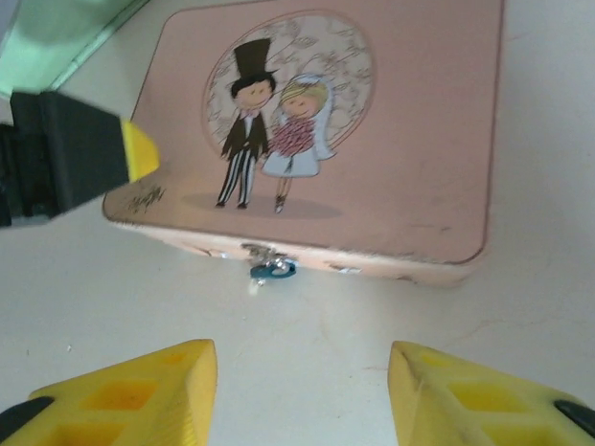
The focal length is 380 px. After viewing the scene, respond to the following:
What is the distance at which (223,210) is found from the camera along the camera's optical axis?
226 millimetres

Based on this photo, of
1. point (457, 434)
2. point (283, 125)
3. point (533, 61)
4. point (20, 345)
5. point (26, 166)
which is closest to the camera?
point (457, 434)

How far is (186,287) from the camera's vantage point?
1.037ft

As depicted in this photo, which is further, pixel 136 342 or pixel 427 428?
pixel 136 342

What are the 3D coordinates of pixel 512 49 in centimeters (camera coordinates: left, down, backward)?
(-16.6, -13.4, -28.9)

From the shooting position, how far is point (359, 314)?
0.870 feet

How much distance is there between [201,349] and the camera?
83mm

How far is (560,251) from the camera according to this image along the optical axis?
237 millimetres

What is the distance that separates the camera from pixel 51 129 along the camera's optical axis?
0.178m

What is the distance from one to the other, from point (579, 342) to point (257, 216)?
204 mm

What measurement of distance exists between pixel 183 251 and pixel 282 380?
138mm

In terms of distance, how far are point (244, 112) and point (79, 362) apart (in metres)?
0.265

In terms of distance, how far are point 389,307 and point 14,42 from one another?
1.499 feet

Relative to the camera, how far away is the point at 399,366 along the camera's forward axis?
85mm

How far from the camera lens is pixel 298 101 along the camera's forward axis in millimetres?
232

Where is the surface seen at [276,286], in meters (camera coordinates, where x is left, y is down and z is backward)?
(0.016, 0.049, -0.291)

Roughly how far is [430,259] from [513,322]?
0.101 metres

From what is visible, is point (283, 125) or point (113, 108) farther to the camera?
point (113, 108)

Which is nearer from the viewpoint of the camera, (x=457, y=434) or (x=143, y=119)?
(x=457, y=434)

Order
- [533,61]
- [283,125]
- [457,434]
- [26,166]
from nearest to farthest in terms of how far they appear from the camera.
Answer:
[457,434] → [26,166] → [283,125] → [533,61]

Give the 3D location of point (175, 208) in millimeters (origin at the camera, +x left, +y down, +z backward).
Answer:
(77, -9, -238)

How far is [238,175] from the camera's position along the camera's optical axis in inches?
9.07

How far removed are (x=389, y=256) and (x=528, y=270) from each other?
0.117m
